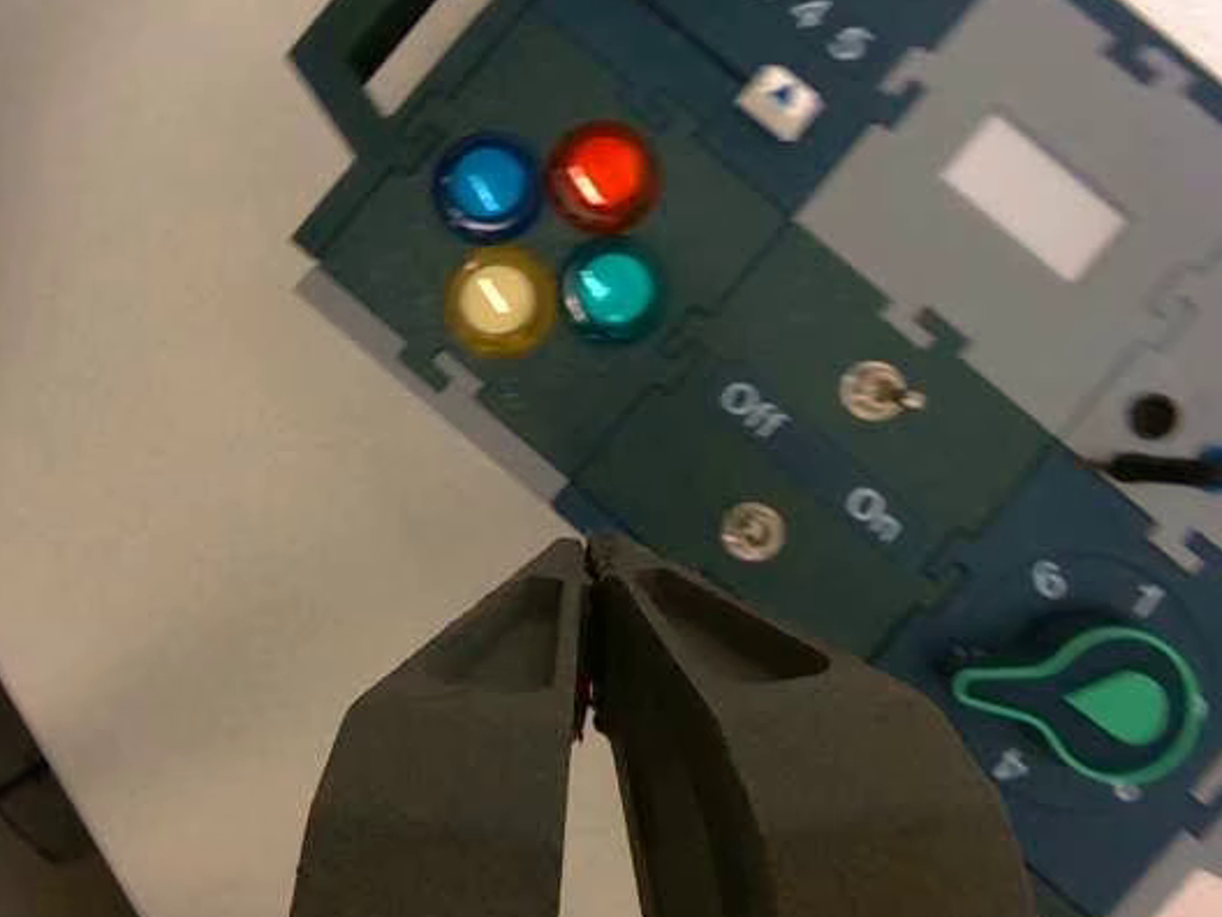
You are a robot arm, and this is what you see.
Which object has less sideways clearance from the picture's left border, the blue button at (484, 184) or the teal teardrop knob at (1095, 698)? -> The blue button.
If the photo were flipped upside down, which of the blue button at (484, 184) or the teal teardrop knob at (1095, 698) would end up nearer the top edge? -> The teal teardrop knob.
